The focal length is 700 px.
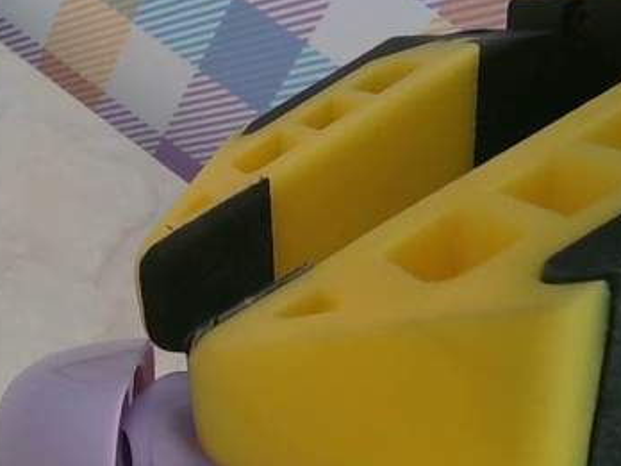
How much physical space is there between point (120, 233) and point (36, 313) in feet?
0.449

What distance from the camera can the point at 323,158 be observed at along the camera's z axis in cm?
10.0

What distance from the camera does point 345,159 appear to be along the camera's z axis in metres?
0.102

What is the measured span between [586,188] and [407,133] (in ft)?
0.125

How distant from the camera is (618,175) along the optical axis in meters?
0.067

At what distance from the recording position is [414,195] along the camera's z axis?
0.109 metres

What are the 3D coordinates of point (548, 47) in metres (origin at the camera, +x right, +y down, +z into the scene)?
(0.036, -0.028, 0.114)

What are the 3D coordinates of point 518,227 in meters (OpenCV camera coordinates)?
(0.018, 0.000, 0.066)

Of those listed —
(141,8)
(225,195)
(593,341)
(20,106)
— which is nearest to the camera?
(593,341)

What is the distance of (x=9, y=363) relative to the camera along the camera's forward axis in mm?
428

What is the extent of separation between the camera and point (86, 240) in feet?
1.848

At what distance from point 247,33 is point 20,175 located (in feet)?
0.915

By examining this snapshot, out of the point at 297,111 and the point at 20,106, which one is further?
the point at 20,106

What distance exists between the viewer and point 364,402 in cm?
6.3

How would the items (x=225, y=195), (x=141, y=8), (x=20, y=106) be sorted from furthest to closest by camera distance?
(x=141, y=8) → (x=20, y=106) → (x=225, y=195)

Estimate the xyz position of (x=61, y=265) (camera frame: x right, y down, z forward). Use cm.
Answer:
(-19.2, 2.4, 52.4)

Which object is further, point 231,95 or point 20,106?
point 231,95

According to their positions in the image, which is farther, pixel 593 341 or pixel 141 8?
pixel 141 8

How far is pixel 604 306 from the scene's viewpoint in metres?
0.055

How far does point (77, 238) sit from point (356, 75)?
48.1 cm

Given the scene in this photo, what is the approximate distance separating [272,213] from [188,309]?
0.018 m

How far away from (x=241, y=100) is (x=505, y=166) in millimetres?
695

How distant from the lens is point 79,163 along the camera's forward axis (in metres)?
0.639
